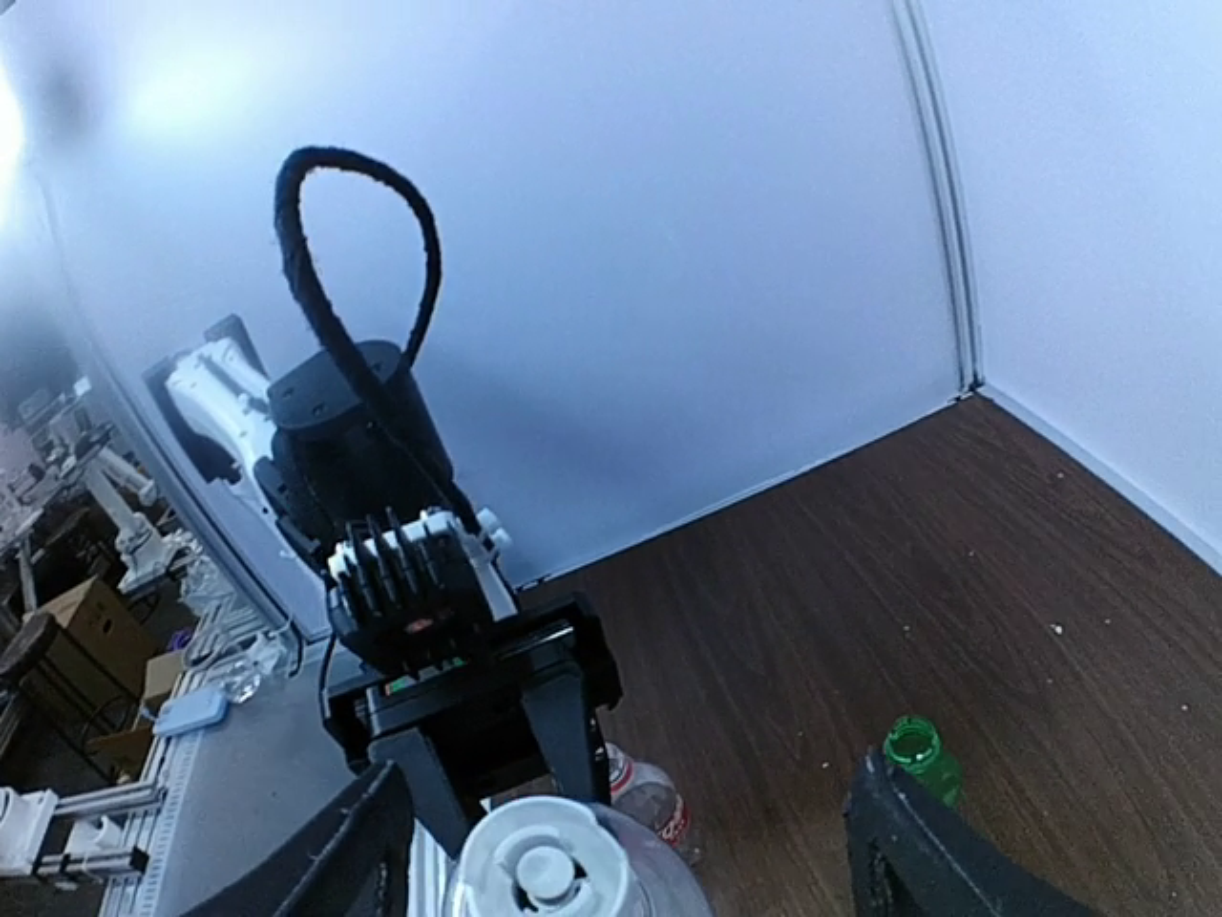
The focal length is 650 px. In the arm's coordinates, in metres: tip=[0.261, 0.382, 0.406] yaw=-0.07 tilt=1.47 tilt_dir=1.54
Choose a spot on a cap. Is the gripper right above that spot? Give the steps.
Cap: at (539, 870)
Where the gripper would land: (659, 842)
Offset right in the image ≈ -0.018 m
Offset up in the image ≈ -0.008 m
Image right, in the arm's axes = (cos(yaw), sin(yaw)) = (cos(-0.07), sin(-0.07)) = (0.998, -0.070)
Image up, in the arm's axes = (-sin(yaw), cos(yaw)) = (0.070, 0.998)
Move = offset right * image right + offset up * image up = -0.018 * (0.998, -0.070) + (-0.008) * (0.070, 0.998) = (-0.019, -0.007) m
Goal = tip + move = (0.261, 0.382) + (-0.019, -0.007) = (0.242, 0.375) m
Length of the move = sqrt((-0.019)^2 + (-0.007)^2) = 0.02025 m
Lined up (within 0.02 m)? 0.02025 >= 0.02, so no
